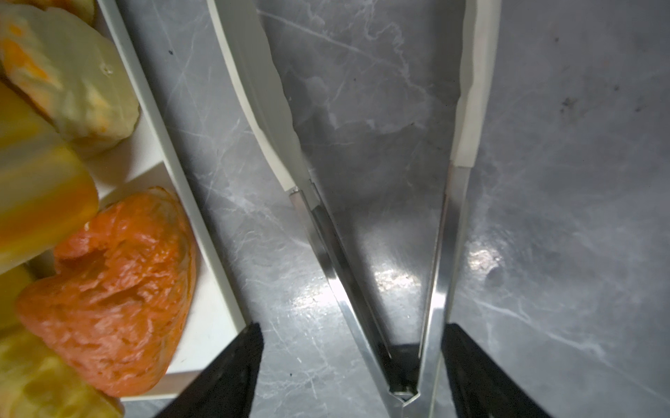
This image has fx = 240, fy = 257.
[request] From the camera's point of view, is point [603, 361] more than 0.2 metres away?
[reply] no
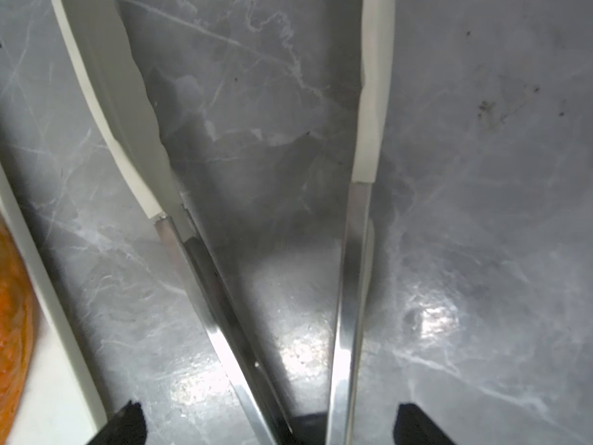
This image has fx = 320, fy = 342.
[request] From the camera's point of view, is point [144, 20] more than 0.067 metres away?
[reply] yes
